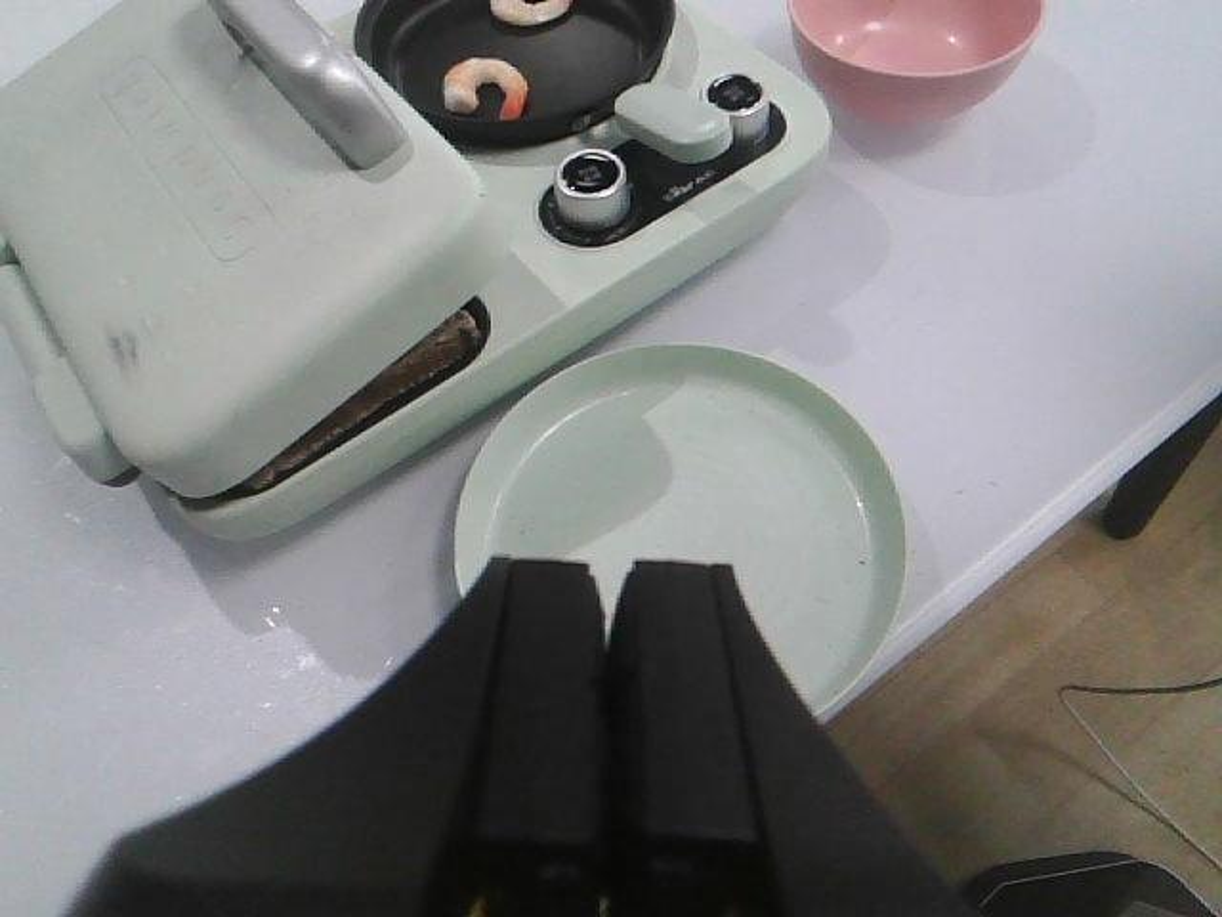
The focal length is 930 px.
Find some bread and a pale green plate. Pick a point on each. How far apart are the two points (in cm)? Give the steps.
Bread: at (392, 383), depth ≈ 37.1 cm
Pale green plate: at (678, 518), depth ≈ 40.2 cm
Difference across the image ≈ 12.9 cm
Depth difference = 40.2 - 37.1 = 3.1 cm
Distance = √(difference across the image² + depth difference²) = √(12.9² + 3.1²) = 13.3 cm
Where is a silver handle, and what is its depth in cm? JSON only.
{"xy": [316, 79], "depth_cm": 33.1}
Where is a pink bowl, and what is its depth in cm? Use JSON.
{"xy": [917, 46], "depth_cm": 53.1}
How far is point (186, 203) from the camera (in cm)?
36.8
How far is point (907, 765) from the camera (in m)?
1.09
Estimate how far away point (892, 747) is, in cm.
110.0
